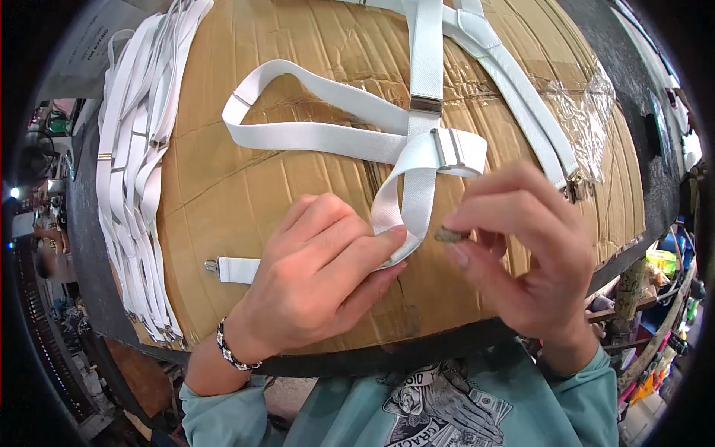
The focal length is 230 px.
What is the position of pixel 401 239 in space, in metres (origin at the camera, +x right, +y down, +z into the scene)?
(0.025, 0.007, 0.152)

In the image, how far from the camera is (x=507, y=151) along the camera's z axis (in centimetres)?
16.8

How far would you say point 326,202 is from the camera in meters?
0.13

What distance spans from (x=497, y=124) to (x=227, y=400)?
0.41 meters

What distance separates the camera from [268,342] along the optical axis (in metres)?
0.14

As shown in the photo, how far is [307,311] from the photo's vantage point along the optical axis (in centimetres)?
11.0

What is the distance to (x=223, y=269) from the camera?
0.20 m

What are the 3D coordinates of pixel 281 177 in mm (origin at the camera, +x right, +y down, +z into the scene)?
(-74, -47, 195)

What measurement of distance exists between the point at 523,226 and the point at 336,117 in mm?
170

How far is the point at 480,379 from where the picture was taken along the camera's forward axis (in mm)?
222

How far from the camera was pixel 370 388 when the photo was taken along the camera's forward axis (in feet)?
0.73

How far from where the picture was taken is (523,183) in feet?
0.30

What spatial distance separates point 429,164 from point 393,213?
5.2 cm

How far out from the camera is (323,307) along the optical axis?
11.2 cm

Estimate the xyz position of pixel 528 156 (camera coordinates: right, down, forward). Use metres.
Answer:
(0.153, -0.068, 0.165)
